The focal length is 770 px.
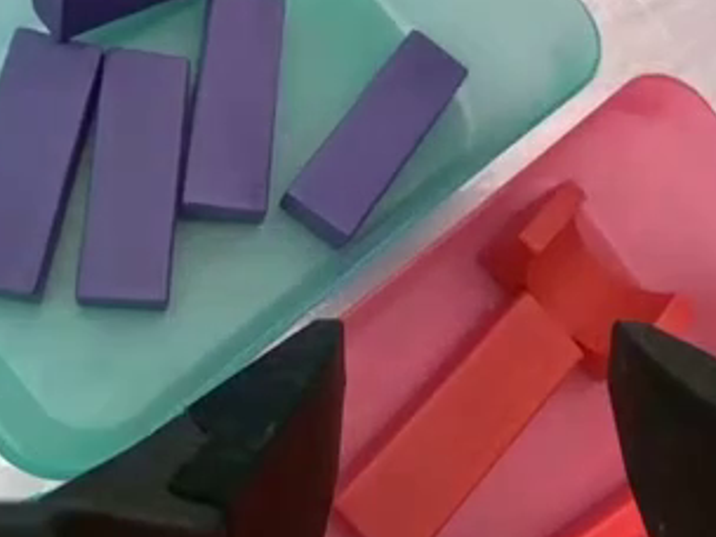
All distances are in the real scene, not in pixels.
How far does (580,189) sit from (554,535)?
0.365 feet

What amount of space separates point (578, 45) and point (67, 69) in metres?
0.148

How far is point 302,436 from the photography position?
0.082m

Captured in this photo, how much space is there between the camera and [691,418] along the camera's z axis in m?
0.079

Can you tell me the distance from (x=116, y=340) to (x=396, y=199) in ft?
0.324

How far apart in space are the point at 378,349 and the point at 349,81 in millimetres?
93

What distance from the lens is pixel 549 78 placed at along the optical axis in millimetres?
233

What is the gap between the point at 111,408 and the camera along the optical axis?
21.9cm

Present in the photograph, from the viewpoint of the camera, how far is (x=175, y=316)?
0.229 meters

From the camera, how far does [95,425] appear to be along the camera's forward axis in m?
0.217

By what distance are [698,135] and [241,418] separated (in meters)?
0.187

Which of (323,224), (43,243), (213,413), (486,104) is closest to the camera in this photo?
(213,413)

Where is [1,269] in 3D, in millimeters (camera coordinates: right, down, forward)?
(-94, 0, 204)

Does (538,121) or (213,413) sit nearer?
(213,413)

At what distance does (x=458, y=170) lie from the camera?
26.3 centimetres

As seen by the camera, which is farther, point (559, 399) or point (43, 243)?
point (559, 399)

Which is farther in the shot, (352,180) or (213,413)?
(352,180)

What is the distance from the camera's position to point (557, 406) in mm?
256

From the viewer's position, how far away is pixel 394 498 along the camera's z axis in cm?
21.7

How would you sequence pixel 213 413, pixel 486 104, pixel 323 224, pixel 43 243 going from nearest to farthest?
pixel 213 413, pixel 43 243, pixel 323 224, pixel 486 104

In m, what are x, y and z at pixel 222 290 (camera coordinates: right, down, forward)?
(-0.041, 0.006, 0.235)

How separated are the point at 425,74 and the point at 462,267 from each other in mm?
65

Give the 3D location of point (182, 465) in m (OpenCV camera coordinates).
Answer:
(-0.015, 0.017, 0.067)
